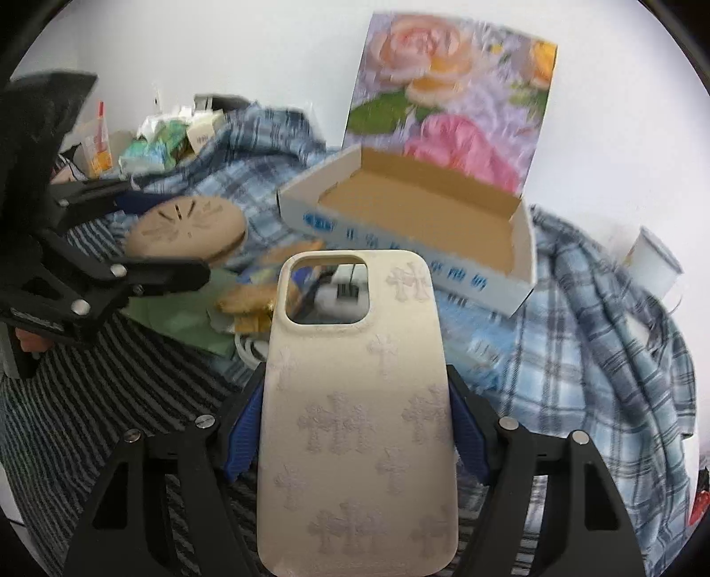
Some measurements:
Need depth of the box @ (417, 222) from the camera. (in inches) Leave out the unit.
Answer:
11.7
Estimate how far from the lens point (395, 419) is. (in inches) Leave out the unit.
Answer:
3.4
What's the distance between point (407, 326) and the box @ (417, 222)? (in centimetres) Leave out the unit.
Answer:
21.6
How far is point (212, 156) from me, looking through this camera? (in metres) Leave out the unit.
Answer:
0.362
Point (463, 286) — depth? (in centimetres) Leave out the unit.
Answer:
21.3
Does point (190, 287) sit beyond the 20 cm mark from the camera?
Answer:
No.
